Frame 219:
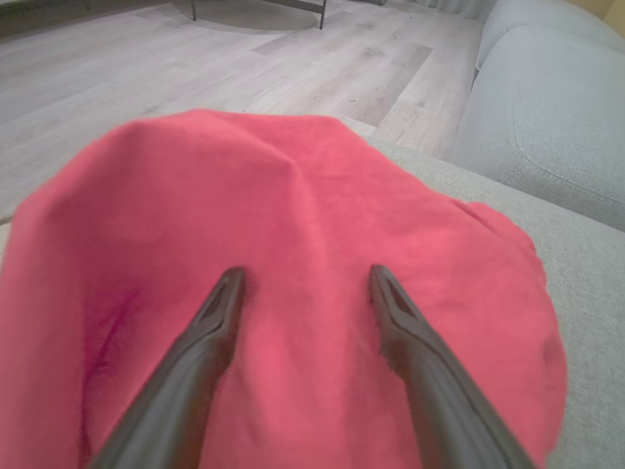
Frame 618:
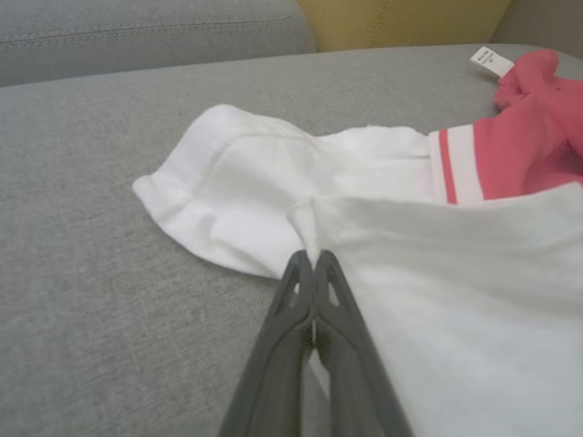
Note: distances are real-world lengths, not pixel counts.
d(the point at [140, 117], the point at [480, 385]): 19.1 centimetres.
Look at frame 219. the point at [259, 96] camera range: 120.0 centimetres.
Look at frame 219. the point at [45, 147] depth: 84.4 centimetres.
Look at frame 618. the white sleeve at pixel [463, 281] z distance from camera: 10.5 centimetres.
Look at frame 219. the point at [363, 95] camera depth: 133.6 centimetres.
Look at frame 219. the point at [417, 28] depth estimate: 227.0 centimetres.
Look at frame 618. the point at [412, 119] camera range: 22.1 centimetres.
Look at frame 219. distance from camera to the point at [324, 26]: 195.0 centimetres.
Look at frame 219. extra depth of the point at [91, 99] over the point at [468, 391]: 97.5 centimetres.
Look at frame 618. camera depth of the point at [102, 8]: 34.7 centimetres.
